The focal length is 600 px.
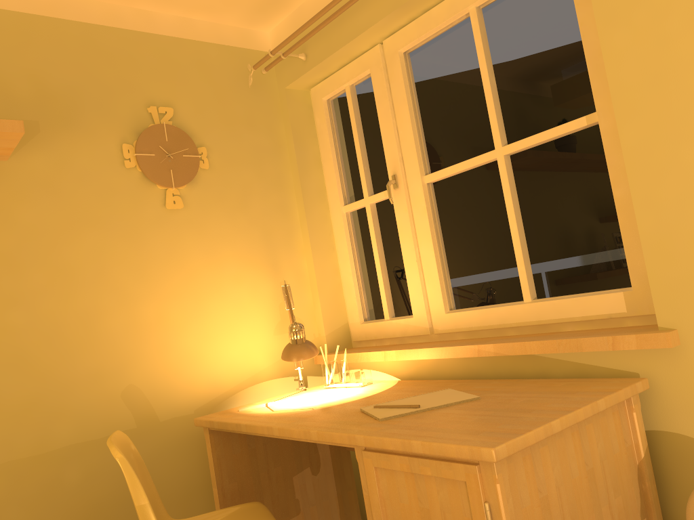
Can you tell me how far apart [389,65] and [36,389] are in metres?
1.80

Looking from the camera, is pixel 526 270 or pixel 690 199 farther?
pixel 526 270

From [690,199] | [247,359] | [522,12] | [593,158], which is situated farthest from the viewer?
[247,359]

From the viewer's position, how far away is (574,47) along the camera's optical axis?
1883 mm

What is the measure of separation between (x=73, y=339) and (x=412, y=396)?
1209mm

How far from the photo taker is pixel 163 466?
226 centimetres

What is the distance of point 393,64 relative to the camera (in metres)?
2.45

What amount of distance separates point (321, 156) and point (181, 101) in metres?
0.70

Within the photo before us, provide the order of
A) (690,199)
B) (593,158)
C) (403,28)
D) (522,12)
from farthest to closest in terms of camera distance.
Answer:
(403,28) → (522,12) → (593,158) → (690,199)

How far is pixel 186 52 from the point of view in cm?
260

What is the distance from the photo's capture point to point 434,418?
5.06 feet

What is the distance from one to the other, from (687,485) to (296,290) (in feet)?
5.56

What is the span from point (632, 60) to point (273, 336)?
174cm

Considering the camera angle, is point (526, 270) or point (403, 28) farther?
point (403, 28)

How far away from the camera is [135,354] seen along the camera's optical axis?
89.1 inches

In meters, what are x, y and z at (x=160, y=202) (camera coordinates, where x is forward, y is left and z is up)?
(2.42, 0.75, 0.23)

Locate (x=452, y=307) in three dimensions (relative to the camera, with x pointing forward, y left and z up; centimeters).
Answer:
(236, -41, -19)

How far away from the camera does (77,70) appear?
2.30m

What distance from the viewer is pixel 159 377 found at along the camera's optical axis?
2.30m

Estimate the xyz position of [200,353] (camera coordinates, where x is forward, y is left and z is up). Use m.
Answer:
(2.42, 0.59, -0.38)

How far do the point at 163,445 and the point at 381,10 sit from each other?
6.08 ft

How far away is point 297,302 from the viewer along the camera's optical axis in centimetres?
275

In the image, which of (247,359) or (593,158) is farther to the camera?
(247,359)
